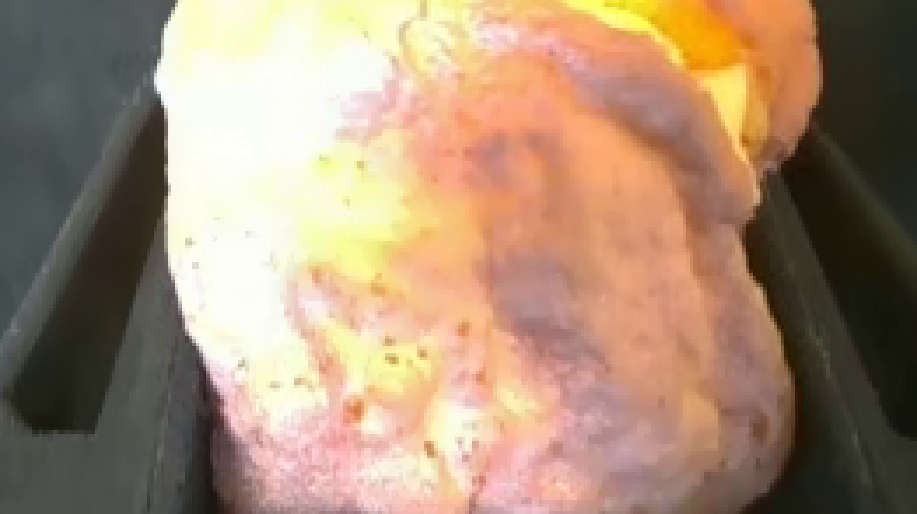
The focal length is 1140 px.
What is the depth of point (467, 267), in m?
0.073
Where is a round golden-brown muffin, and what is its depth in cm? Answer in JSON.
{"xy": [488, 71], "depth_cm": 7.6}
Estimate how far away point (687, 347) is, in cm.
7.8
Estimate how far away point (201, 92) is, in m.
0.085
